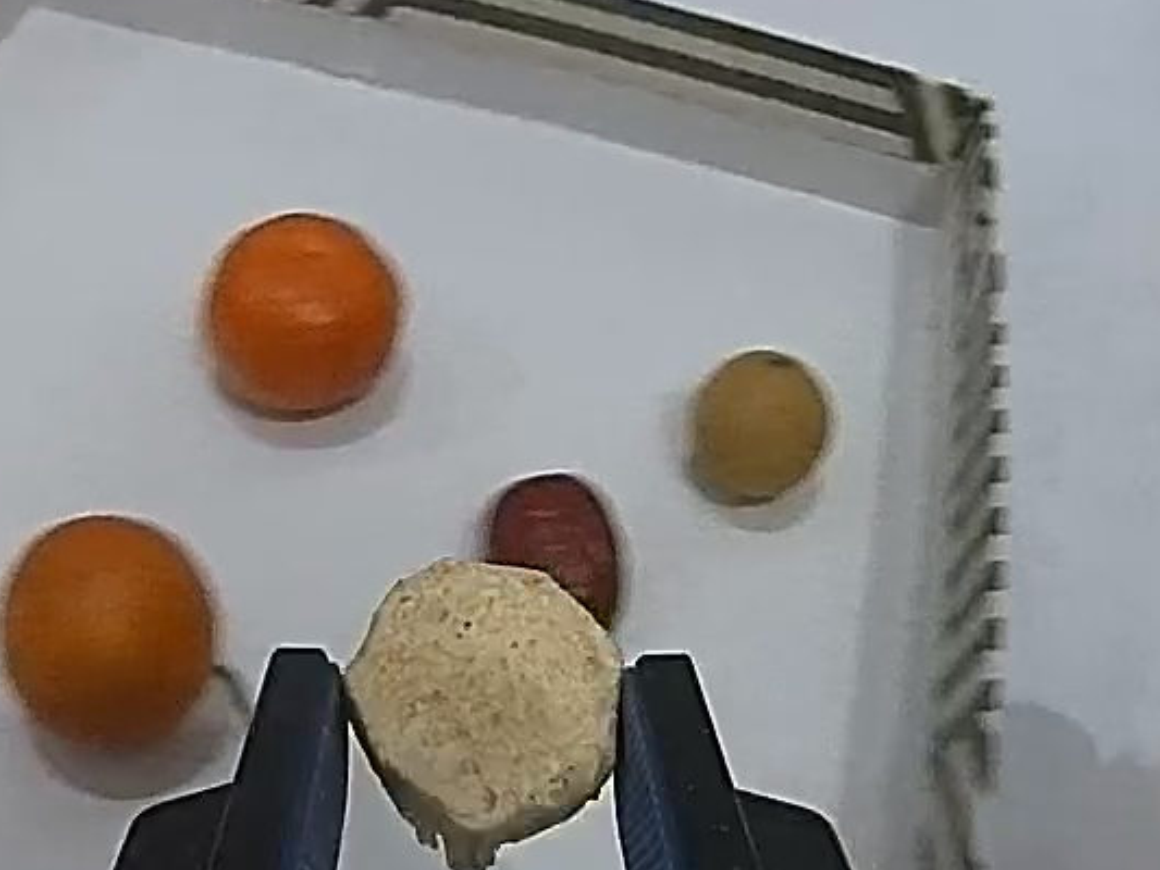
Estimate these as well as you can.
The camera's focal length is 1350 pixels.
If the photo were rotated 90 degrees clockwise, would the small brown fruit located at column 760, row 429 appear below or above the dark red date? Answer in JSON. -> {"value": "below"}
For someone standing opposite the camera and facing it, is the dark red date to their right or left of the small brown fruit located at column 760, row 429? Answer in JSON. -> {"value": "right"}
